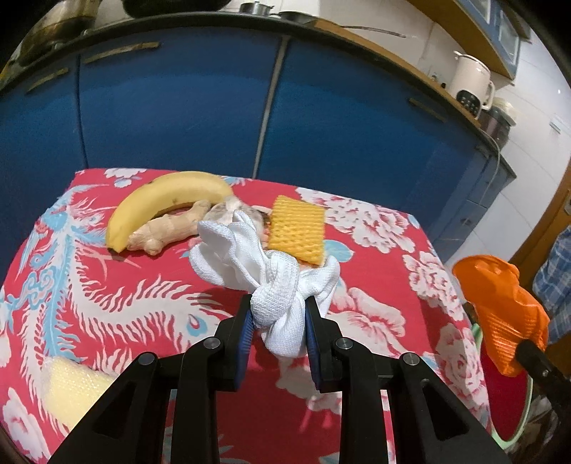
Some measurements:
Q: By what amount is the spot at pixel 90,255 deeper than the spot at pixel 250,432, in centimeters? Digits only.
A: 5.4
Q: For this image, determine the depth of the spot at pixel 208,279. Measure in centimeters. Digits only.
A: 11.3
Q: Do you think the spot at pixel 360,154 or the spot at pixel 122,215 is closer to the camera?
A: spot at pixel 122,215
Q: Distance of the spot at pixel 247,420 from the lens, in centimeters? Digits only.
A: 10.3
Q: Work out how far the spot at pixel 90,255 is from the spot at pixel 247,420. Measure in centimeters. Digits only.
A: 19.4
Q: please estimate depth for the spot at pixel 213,118
Measure in centimeters. Digits only.
A: 33.5
Q: Using depth, how far is the spot at pixel 213,118 from the spot at pixel 208,279, in centimeters? Digits only.
A: 34.0
Q: What distance is there between the spot at pixel 122,215 and the spot at pixel 250,432, in centimeters? Digits only.
A: 19.6
